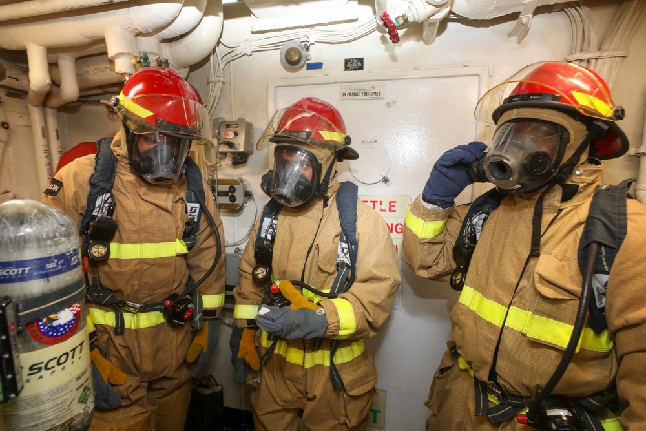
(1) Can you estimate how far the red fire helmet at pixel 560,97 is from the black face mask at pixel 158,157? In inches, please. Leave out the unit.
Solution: 40.7
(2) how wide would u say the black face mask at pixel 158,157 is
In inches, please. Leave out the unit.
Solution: 6.5
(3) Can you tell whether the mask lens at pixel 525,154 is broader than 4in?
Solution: yes
